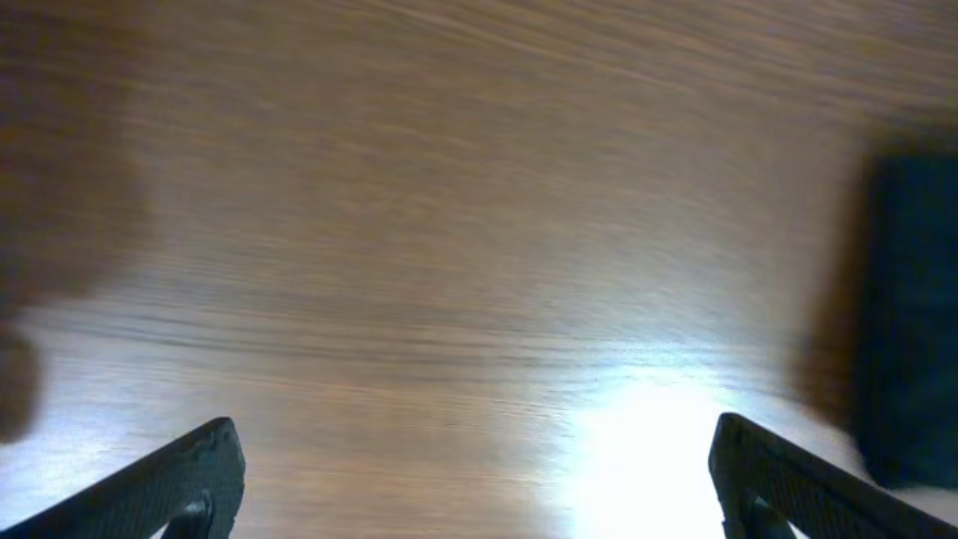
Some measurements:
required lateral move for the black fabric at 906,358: right
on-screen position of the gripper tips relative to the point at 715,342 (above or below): below
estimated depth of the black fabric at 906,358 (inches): 11.2
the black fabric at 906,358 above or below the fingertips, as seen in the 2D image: above
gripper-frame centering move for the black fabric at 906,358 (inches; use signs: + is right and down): 9.9, 3.9
